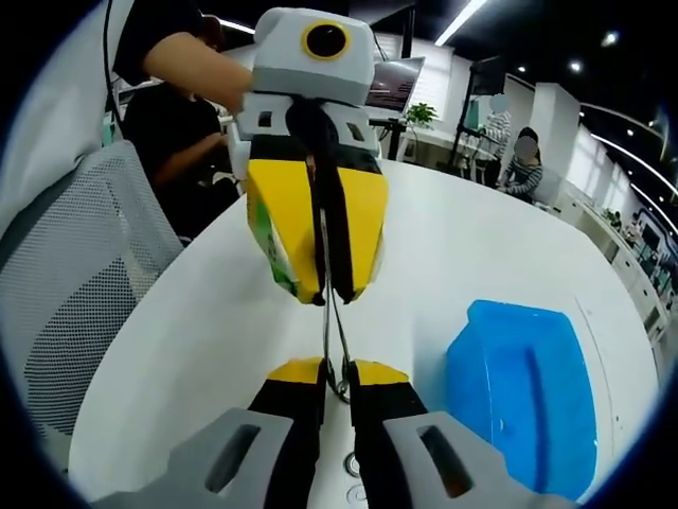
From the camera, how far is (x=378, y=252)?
0.066 metres

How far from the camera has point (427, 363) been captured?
0.142 meters

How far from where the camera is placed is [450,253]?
251 millimetres

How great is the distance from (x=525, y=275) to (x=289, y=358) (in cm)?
31.5

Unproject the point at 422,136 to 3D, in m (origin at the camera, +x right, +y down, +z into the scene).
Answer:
(0.703, -1.050, 1.631)

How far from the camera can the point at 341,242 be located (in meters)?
0.065

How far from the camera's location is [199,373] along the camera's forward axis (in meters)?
0.115

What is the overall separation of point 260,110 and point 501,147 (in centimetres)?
248.9

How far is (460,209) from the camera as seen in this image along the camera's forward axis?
0.368m

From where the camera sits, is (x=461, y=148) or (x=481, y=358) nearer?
(x=481, y=358)

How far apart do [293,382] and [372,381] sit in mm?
32

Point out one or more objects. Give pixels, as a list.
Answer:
- thin metal tweezers (334, 308)
- small ring (350, 462)

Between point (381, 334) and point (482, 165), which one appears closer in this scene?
point (381, 334)

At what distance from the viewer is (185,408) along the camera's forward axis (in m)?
0.093

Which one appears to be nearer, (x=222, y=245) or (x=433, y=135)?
(x=222, y=245)

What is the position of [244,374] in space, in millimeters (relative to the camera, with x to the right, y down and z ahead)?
(-63, 77, 123)

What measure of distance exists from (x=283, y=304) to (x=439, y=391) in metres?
0.136

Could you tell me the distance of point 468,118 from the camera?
1.229 meters
